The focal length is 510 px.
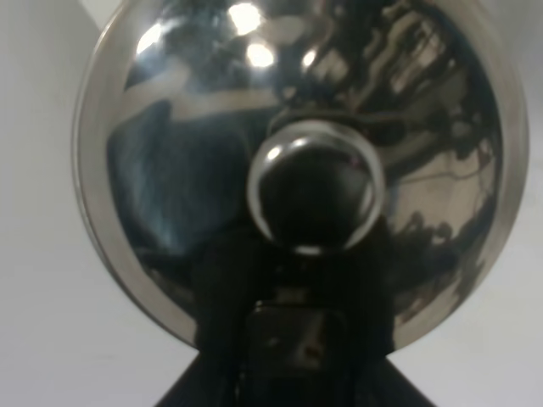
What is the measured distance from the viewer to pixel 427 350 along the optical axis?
12.20 inches
